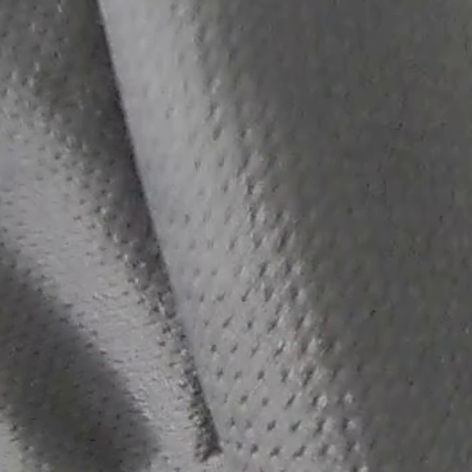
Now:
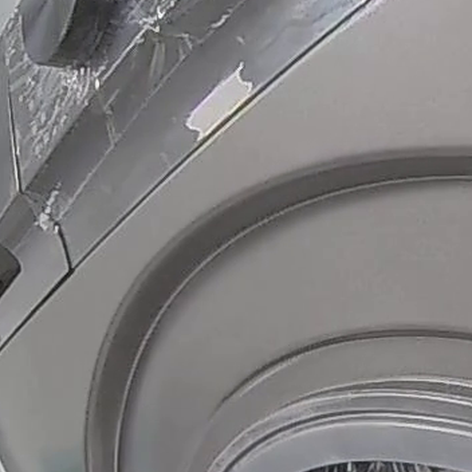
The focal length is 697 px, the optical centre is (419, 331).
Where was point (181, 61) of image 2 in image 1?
out of view
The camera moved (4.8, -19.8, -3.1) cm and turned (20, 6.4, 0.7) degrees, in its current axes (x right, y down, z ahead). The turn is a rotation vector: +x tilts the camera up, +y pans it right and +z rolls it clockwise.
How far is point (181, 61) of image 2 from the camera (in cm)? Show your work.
Match in image 1: out of view, so can't triangulate
Depth ~ 20.3 cm
